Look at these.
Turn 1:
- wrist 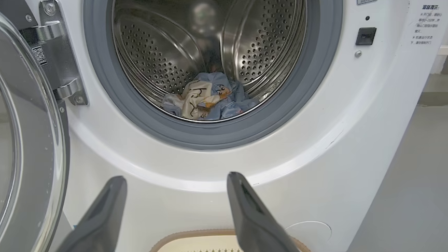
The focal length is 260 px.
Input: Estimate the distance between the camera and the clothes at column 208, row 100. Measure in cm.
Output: 59.4 cm
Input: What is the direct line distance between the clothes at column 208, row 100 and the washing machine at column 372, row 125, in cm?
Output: 32.5 cm
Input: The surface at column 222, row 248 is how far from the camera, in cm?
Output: 45.9 cm
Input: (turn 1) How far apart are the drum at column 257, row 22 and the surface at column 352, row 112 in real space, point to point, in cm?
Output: 33.1 cm
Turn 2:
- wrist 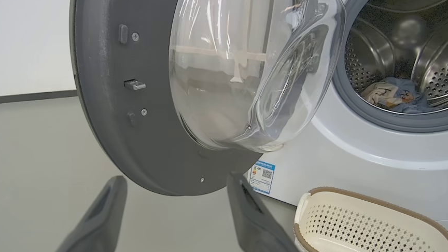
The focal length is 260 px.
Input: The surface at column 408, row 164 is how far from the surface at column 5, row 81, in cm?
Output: 166.4 cm
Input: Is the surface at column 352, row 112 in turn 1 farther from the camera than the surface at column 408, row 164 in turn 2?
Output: No
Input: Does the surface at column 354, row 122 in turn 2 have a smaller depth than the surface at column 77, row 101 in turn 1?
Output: No
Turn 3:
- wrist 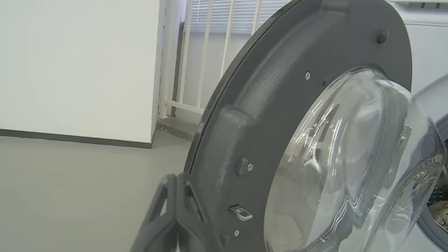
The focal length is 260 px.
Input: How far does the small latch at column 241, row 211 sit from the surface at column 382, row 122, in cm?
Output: 16.7 cm
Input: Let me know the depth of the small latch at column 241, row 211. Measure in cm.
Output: 22.9 cm
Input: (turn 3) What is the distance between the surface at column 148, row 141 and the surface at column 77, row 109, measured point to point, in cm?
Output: 44.2 cm
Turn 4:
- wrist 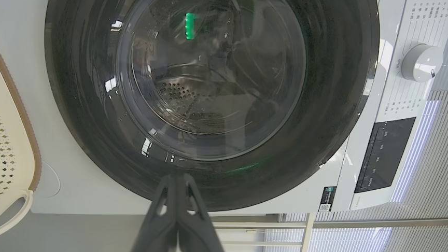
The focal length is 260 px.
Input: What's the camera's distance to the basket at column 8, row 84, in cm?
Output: 35.1 cm
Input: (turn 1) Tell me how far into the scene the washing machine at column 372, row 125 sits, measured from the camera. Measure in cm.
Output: 38.6 cm
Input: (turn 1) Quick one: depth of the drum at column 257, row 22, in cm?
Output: 60.9 cm
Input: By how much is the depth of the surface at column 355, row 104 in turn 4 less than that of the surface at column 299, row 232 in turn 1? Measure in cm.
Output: 11.9 cm
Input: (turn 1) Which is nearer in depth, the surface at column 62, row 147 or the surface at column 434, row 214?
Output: The surface at column 62, row 147
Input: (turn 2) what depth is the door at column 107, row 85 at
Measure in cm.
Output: 20.9 cm
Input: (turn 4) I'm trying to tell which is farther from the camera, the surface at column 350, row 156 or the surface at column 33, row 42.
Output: The surface at column 350, row 156
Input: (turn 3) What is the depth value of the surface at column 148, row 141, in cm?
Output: 147.3 cm
